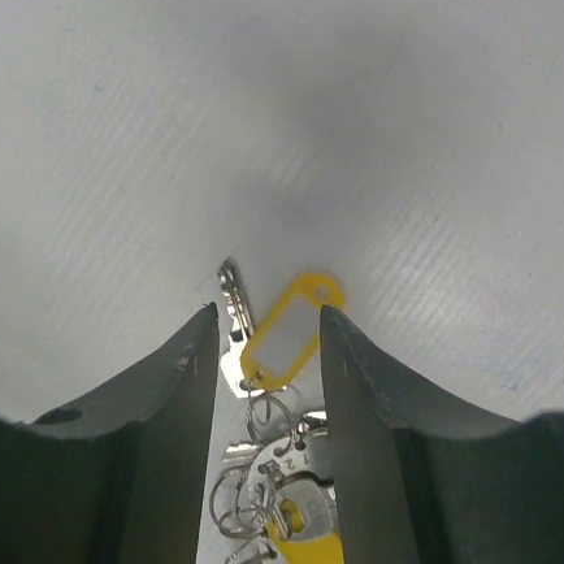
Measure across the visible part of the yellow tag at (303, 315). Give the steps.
Actual size: about 5.0 cm
Edges: (253, 382), (332, 278)
Apparent size = sqrt((332 - 253)^2 + (382 - 278)^2) = 131 px
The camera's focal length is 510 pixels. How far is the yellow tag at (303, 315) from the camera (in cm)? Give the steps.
Depth = focal length * actual size / apparent size = 510 * 5.0 / 131 = 19.5 cm
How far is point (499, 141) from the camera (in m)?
0.172
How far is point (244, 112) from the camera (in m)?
0.178
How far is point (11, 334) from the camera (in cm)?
20.1
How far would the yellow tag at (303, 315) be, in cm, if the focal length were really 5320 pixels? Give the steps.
Depth = focal length * actual size / apparent size = 5320 * 5.0 / 131 = 203.1 cm
